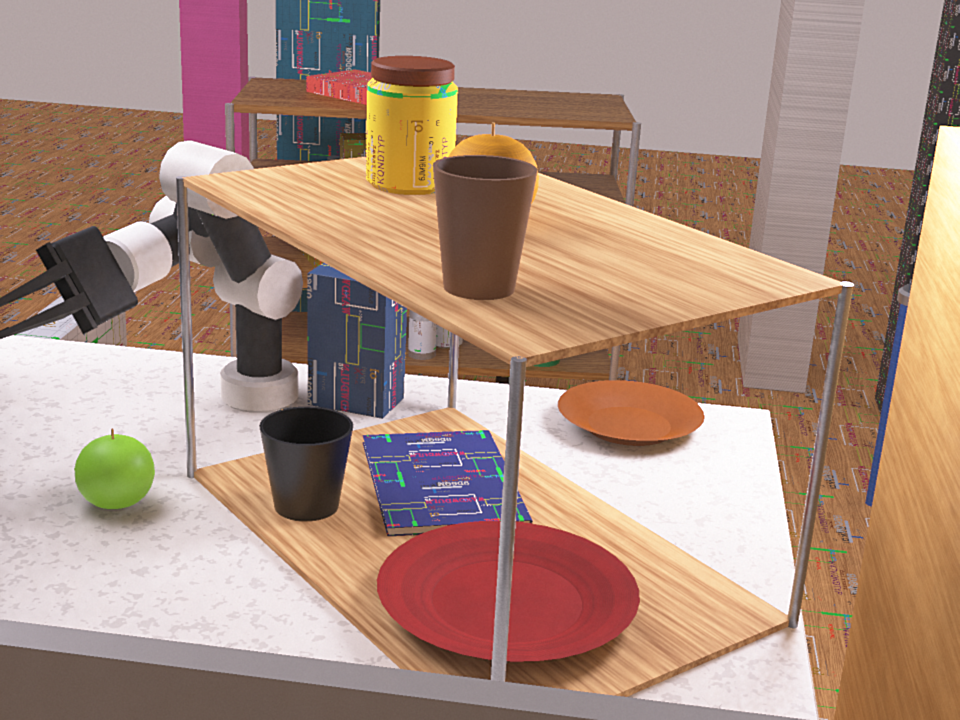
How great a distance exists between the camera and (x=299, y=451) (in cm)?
114.5

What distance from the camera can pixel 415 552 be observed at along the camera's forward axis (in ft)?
3.656

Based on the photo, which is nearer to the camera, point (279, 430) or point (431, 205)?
point (431, 205)

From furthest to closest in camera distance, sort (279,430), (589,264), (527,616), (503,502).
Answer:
(279,430), (527,616), (589,264), (503,502)

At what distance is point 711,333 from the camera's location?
141.57 inches

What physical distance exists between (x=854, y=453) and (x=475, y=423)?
174.6 centimetres

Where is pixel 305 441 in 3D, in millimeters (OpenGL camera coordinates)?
(-162, -76, -1224)

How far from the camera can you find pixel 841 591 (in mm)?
2378

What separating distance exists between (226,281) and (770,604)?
2.124 ft

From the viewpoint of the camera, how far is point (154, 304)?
11.789ft

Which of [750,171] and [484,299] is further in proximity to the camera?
[750,171]

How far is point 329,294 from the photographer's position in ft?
4.531

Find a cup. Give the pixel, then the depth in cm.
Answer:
(482, 222), 86.8 cm

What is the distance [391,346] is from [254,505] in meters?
0.267

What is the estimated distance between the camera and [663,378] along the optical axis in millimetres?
3278

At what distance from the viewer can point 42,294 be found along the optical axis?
362.3 cm

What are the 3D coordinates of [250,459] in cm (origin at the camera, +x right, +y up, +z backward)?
(-22.5, -9.7, -129.4)

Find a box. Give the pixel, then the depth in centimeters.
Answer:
(353, 345), 139.3 centimeters

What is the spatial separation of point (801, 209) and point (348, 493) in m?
2.078
